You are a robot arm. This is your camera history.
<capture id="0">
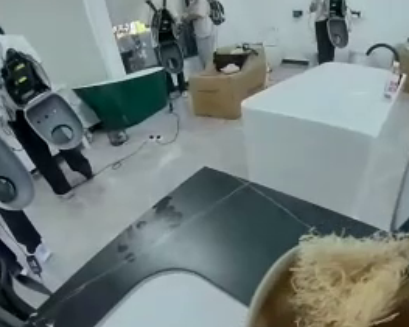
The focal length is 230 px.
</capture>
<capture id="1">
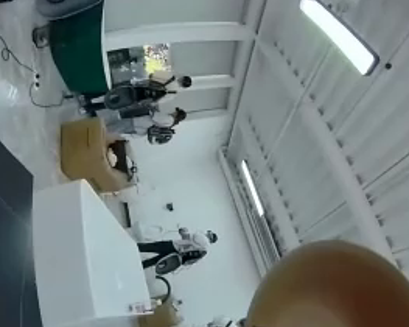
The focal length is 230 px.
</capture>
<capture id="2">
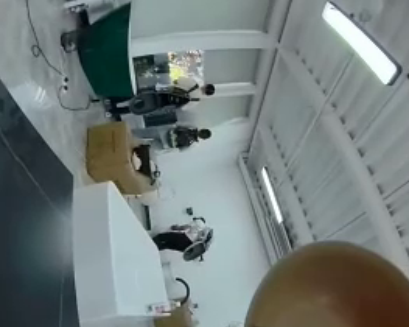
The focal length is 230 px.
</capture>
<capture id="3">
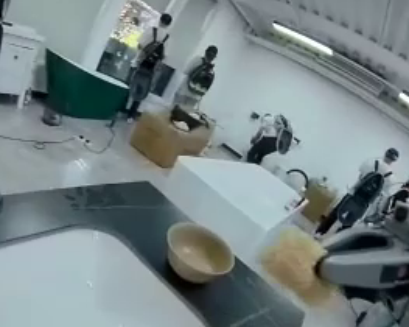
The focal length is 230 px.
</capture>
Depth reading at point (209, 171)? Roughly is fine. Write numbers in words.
One hundred fifty-five centimetres.
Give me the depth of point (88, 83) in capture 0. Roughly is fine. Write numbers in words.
Three hundred twenty-two centimetres.
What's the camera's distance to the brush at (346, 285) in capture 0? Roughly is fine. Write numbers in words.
Eight centimetres.
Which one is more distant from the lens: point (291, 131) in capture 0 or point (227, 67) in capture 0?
Point (227, 67) in capture 0.
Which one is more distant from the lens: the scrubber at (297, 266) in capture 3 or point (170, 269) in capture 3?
Point (170, 269) in capture 3.
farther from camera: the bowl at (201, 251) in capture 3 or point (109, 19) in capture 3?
Point (109, 19) in capture 3.
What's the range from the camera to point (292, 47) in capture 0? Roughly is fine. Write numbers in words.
Three hundred ninety-five centimetres.
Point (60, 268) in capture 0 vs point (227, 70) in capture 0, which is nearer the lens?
Point (60, 268) in capture 0.
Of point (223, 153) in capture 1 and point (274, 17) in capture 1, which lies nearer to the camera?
Point (274, 17) in capture 1.
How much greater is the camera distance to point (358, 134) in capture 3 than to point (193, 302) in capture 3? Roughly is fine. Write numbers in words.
Three hundred thirty-four centimetres.
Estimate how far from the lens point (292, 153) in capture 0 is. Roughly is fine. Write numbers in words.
One hundred seventeen centimetres.
